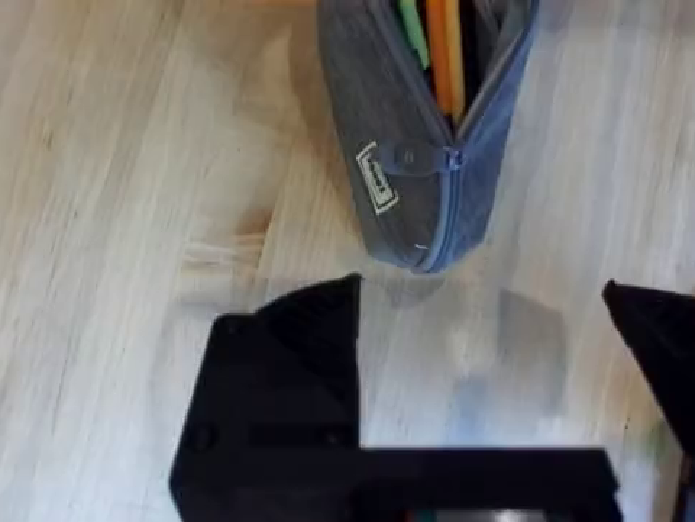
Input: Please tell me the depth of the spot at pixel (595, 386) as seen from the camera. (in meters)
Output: 0.328
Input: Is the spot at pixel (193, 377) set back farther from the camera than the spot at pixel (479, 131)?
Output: Yes
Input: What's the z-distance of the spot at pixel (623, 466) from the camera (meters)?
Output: 0.322
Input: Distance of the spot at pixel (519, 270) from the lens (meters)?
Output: 0.337
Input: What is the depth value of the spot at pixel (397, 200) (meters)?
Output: 0.287
